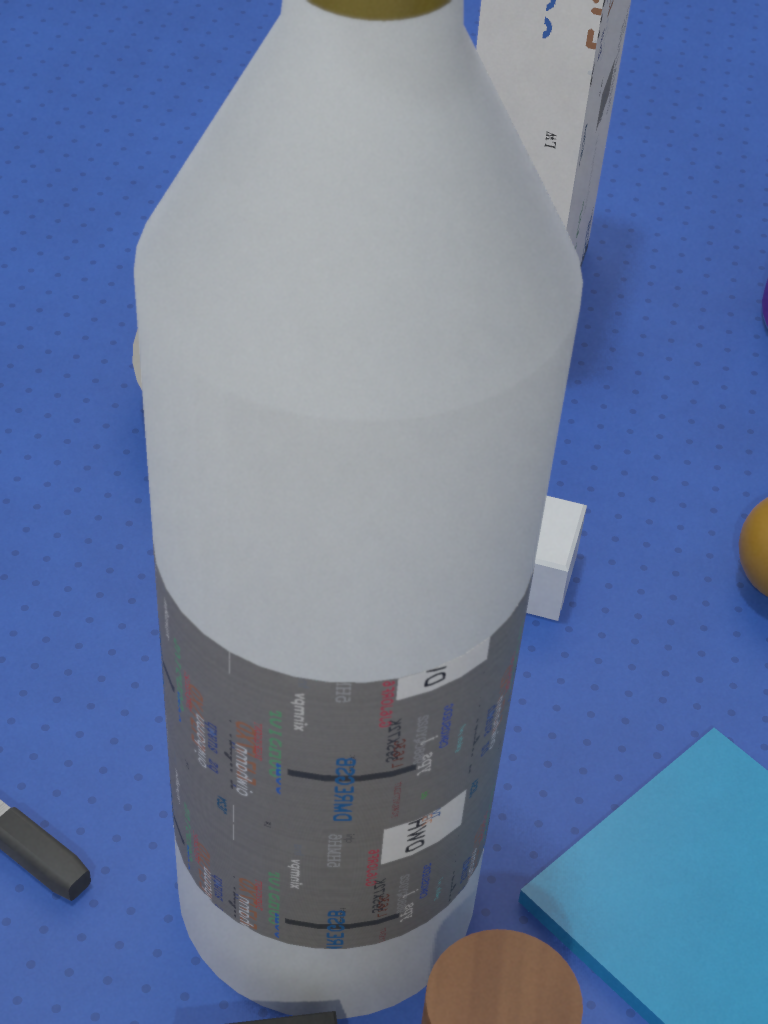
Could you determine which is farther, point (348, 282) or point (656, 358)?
point (656, 358)

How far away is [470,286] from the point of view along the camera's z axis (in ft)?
0.989

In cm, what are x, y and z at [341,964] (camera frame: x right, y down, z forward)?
(-1.1, 12.0, 45.1)

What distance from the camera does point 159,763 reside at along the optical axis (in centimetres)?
52.9

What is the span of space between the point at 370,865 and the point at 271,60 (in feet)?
0.676

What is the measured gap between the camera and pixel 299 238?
0.967ft

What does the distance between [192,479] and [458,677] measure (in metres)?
0.079

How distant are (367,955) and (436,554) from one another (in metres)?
0.159

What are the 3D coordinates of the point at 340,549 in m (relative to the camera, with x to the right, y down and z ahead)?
(-0.008, 0.007, 0.329)

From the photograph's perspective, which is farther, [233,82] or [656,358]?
[233,82]

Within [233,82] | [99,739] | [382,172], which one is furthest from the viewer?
[233,82]

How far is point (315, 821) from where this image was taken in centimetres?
40.0

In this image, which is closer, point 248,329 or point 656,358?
point 248,329

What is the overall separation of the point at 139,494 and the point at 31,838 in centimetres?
15.1

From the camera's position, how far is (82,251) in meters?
0.697

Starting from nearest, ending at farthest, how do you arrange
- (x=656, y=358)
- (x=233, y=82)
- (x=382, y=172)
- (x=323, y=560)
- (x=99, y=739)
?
(x=382, y=172), (x=323, y=560), (x=99, y=739), (x=656, y=358), (x=233, y=82)

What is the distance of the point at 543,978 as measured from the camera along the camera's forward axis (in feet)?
1.324

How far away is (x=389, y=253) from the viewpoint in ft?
0.965

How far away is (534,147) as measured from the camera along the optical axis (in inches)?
22.69

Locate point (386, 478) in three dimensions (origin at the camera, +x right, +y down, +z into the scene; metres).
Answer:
(0.000, -0.006, 0.315)

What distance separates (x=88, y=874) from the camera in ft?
1.618

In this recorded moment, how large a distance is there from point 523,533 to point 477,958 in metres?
0.115

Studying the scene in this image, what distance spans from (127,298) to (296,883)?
32.3 cm
